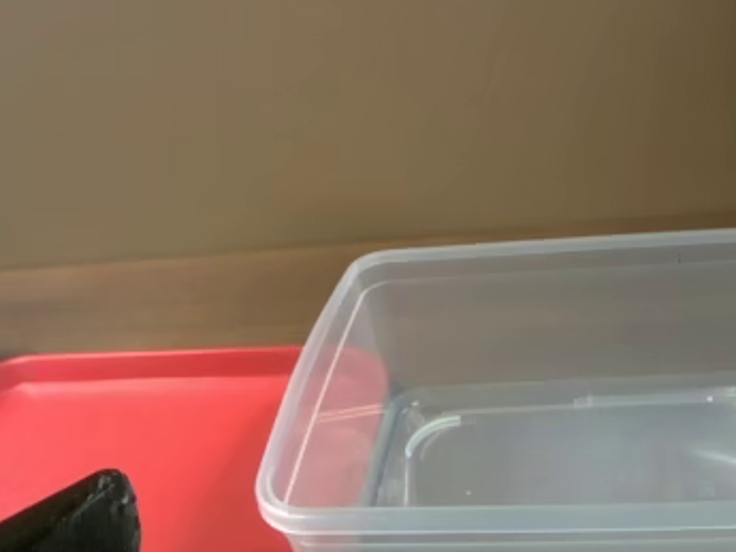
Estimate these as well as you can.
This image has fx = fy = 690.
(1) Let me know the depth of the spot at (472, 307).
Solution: 359 millimetres.
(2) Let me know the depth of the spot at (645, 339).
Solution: 352 millimetres.
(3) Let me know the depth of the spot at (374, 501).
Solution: 336 millimetres.
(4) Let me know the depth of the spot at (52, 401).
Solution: 479 millimetres.
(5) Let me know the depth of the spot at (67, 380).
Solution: 497 millimetres.
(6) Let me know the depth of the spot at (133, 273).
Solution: 651 millimetres.
